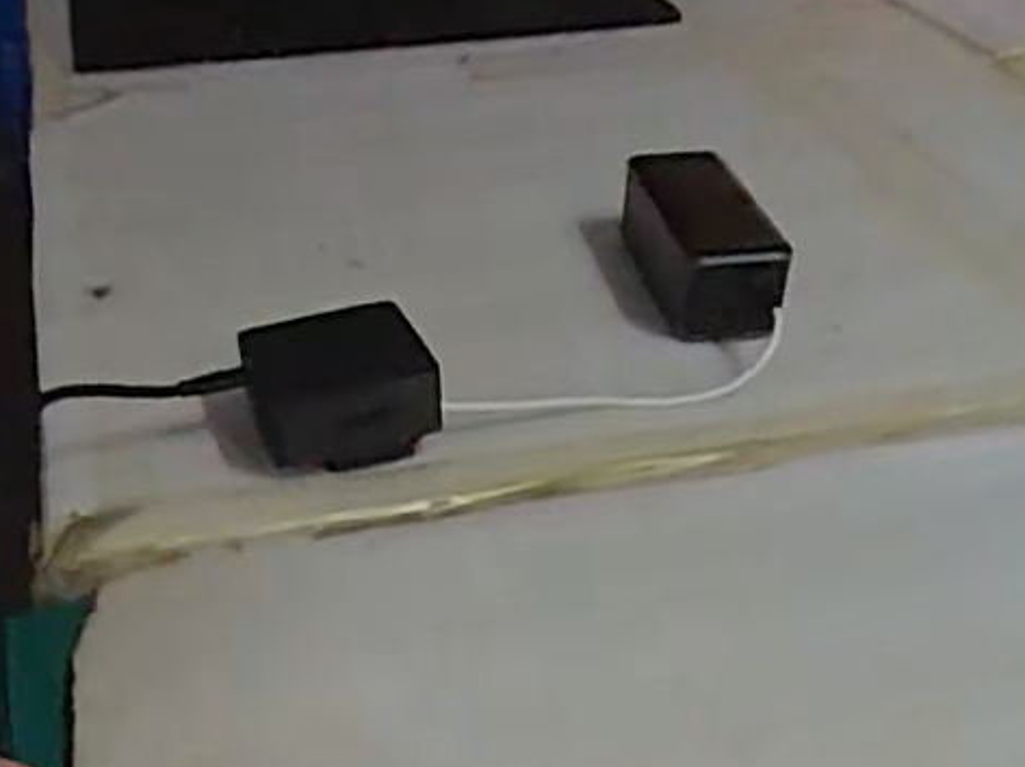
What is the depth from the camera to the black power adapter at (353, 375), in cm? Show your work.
Edges: (250, 407), (439, 366)
Actual span parallel to the image plane ~ 8.7 cm
Apparent span = sqrt((439 - 250)**2 + (407 - 366)**2) = 193 px
Focal length ~ 1280 px
Distance from the camera = focal length * actual span / apparent span = 1280 * 8.7 / 193 = 57.7 cm
